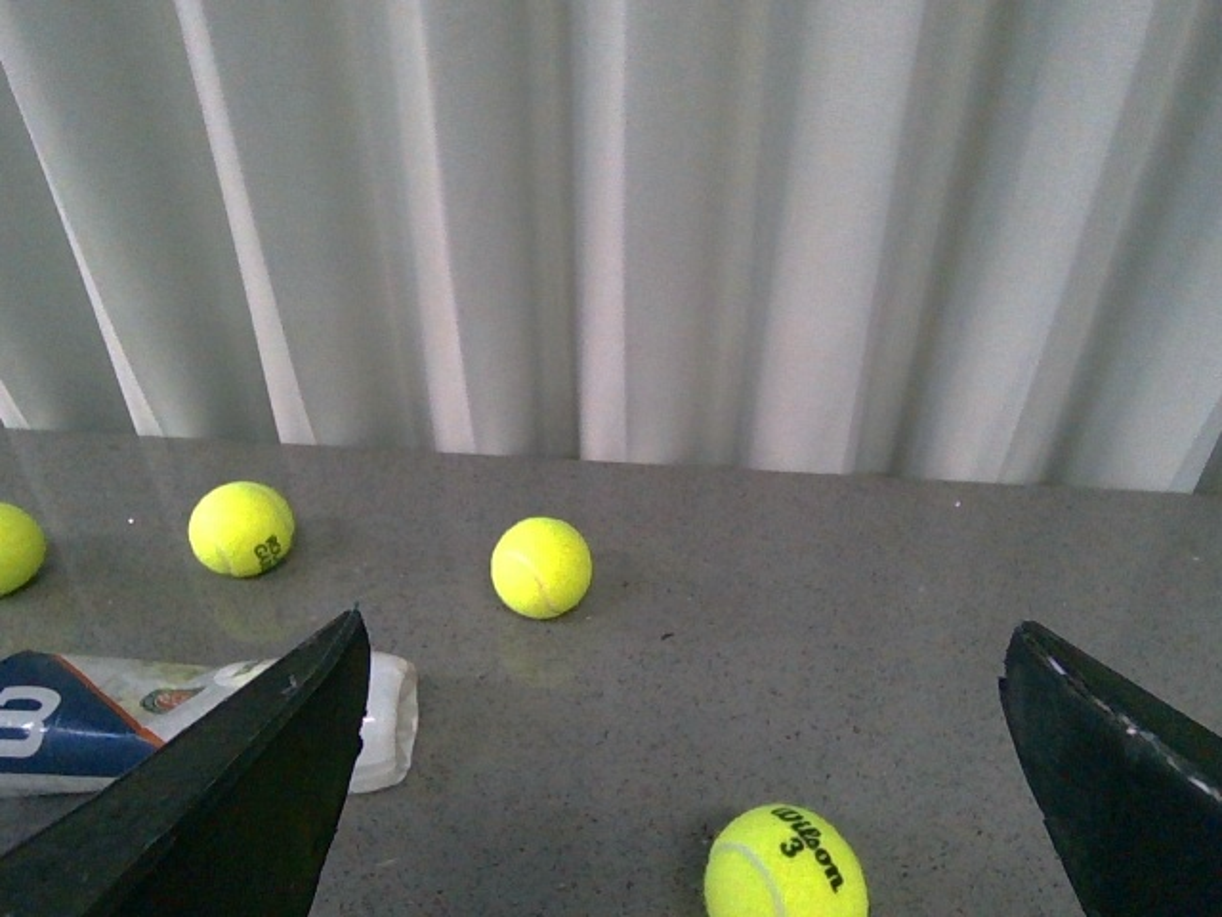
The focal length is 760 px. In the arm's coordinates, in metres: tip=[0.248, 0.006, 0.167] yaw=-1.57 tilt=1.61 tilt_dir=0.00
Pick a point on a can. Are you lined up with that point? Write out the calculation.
Can: pixel (79, 717)
Going straight down, the gripper lands: below the image
Gap right in the image ≈ -0.266 m
Gap up in the image ≈ 0.182 m
Image right, in the arm's axes = (cos(yaw), sin(yaw)) = (cos(-1.57), sin(-1.57)) = (0.001, -1.000)
Image up, in the arm's axes = (-sin(yaw), cos(yaw)) = (1.000, 0.001)
Move = gap right × image right + gap up × image up = -0.266 × (0.001, -1.000) + 0.182 × (1.000, 0.001) = (0.182, 0.266) m
Target = tip + move = (0.248, 0.006) + (0.182, 0.266) = (0.430, 0.272) m
Distance to move = √(0.182² + 0.266²) = 0.322 m
Lined up (within 0.02 m)? 0.322 ≥ 0.02, so no
